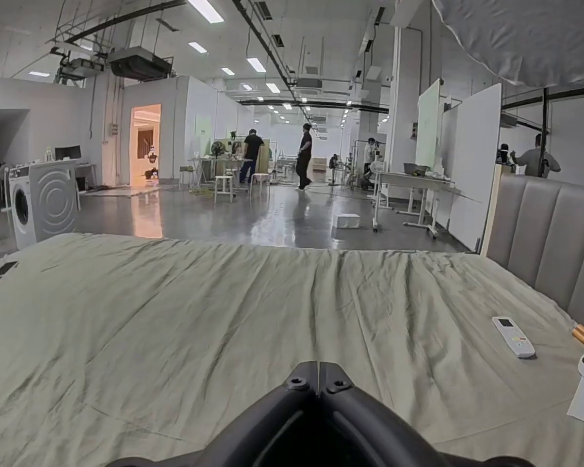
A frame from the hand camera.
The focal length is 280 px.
depth to pixel column 175, row 280:
2.2 feet.
pixel column 281, row 339 depth value:
1.5 feet.
measured depth of pixel column 522, row 389:
1.0 feet.
